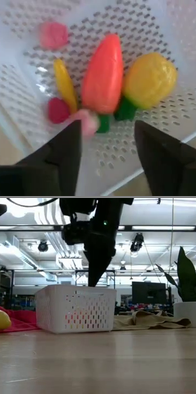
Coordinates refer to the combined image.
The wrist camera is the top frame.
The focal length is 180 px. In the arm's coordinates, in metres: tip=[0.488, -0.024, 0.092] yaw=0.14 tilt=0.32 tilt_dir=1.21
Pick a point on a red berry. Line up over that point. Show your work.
Red berry: at (57, 109)
Spot straight below the gripper: (97, 111)
Gap right in the image: about -0.037 m
Gap up in the image: about 0.002 m
Image right, in the arm's axes = (cos(yaw), sin(yaw)) = (cos(0.14), sin(0.14)) = (0.990, 0.140)
Image up, in the arm's axes = (-sin(yaw), cos(yaw)) = (-0.140, 0.990)
Move = gap right * image right + gap up * image up = -0.037 * (0.990, 0.140) + 0.002 * (-0.140, 0.990) = (-0.037, -0.003) m
Goal = tip + move = (0.488, -0.024) + (-0.037, -0.003) = (0.451, -0.027) m
Distance to move = sqrt((-0.037)^2 + (-0.003)^2) = 0.037 m
Lined up already (within 0.02 m)? 0.037 >= 0.02, so no
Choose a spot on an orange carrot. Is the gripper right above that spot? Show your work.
Orange carrot: at (102, 76)
Spot straight below the gripper: (97, 111)
Gap right in the image: about 0.004 m
Gap up in the image: about 0.034 m
Image right, in the arm's axes = (cos(yaw), sin(yaw)) = (cos(0.14), sin(0.14)) = (0.990, 0.140)
Image up, in the arm's axes = (-sin(yaw), cos(yaw)) = (-0.140, 0.990)
Move = gap right * image right + gap up * image up = 0.004 * (0.990, 0.140) + 0.034 * (-0.140, 0.990) = (-0.001, 0.034) m
Goal = tip + move = (0.488, -0.024) + (-0.001, 0.034) = (0.487, 0.010) m
Distance to move = sqrt((-0.001)^2 + 0.034^2) = 0.034 m
Lined up (within 0.02 m)? 0.034 >= 0.02, so no
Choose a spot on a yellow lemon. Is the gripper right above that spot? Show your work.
Yellow lemon: at (150, 80)
Spot straight below the gripper: (97, 111)
Gap right in the image: about 0.048 m
Gap up in the image: about 0.030 m
Image right, in the arm's axes = (cos(yaw), sin(yaw)) = (cos(0.14), sin(0.14)) = (0.990, 0.140)
Image up, in the arm's axes = (-sin(yaw), cos(yaw)) = (-0.140, 0.990)
Move = gap right * image right + gap up * image up = 0.048 * (0.990, 0.140) + 0.030 * (-0.140, 0.990) = (0.043, 0.036) m
Goal = tip + move = (0.488, -0.024) + (0.043, 0.036) = (0.531, 0.012) m
Distance to move = sqrt(0.043^2 + 0.036^2) = 0.056 m
Lined up (within 0.02 m)? 0.056 >= 0.02, so no
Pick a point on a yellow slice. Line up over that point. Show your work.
Yellow slice: at (65, 84)
Spot straight below the gripper: (97, 111)
Gap right in the image: about -0.030 m
Gap up in the image: about 0.025 m
Image right, in the arm's axes = (cos(yaw), sin(yaw)) = (cos(0.14), sin(0.14)) = (0.990, 0.140)
Image up, in the arm's axes = (-sin(yaw), cos(yaw)) = (-0.140, 0.990)
Move = gap right * image right + gap up * image up = -0.030 * (0.990, 0.140) + 0.025 * (-0.140, 0.990) = (-0.033, 0.021) m
Goal = tip + move = (0.488, -0.024) + (-0.033, 0.021) = (0.455, -0.003) m
Distance to move = sqrt((-0.033)^2 + 0.021^2) = 0.039 m
Lined up already (within 0.02 m)? 0.039 >= 0.02, so no
